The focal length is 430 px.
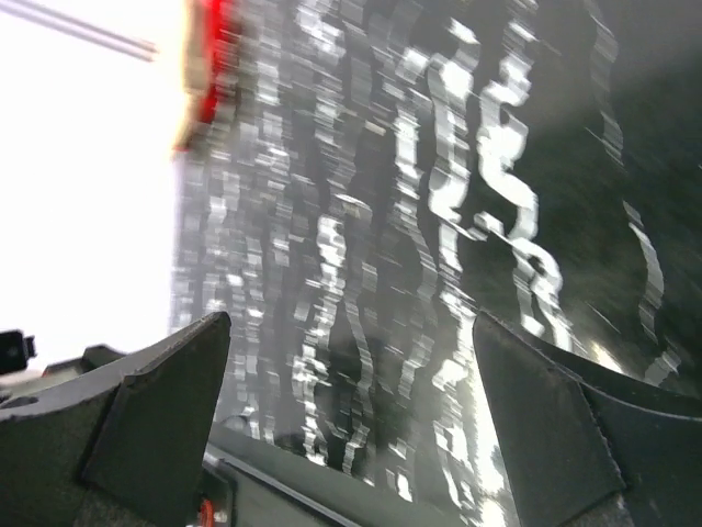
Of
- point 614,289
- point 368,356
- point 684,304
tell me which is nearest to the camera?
point 684,304

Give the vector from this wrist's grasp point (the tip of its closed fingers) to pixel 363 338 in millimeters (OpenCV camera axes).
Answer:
(8, 31, 159)

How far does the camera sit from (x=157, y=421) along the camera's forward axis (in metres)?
0.096

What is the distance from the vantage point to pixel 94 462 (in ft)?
0.241

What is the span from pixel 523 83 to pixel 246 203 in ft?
1.204

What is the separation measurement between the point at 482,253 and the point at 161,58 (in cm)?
82.0

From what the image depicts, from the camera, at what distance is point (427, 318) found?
261mm

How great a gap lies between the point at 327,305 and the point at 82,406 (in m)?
0.278

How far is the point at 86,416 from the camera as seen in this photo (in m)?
0.071

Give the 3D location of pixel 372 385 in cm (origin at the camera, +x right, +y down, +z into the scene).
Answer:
(1.2, 8.1, 29.6)

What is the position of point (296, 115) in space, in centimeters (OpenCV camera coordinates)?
(-5.8, -15.2, 42.7)

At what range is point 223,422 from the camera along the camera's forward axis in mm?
510

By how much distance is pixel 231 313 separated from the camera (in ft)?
1.702

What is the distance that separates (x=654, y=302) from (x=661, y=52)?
10.0cm

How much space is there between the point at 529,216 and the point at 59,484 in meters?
0.205

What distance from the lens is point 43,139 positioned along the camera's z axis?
29.43 inches

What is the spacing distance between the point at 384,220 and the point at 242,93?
14.44 inches

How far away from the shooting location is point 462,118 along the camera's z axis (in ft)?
0.828

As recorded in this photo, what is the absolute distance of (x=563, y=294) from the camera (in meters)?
0.194

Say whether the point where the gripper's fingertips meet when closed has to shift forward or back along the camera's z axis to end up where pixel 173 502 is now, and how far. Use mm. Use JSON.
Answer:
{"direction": "back", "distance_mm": 45}

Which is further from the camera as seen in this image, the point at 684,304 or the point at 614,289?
the point at 614,289

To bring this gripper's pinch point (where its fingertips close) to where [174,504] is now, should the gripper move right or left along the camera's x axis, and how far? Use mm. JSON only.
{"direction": "left", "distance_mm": 43}

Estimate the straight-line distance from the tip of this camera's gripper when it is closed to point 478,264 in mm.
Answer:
111

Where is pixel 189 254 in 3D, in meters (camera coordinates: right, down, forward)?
(-0.268, -0.023, 0.691)

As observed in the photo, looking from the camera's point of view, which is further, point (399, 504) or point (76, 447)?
point (399, 504)

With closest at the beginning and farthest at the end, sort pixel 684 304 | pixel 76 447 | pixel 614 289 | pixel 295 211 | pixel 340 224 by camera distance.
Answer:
pixel 76 447, pixel 684 304, pixel 614 289, pixel 340 224, pixel 295 211
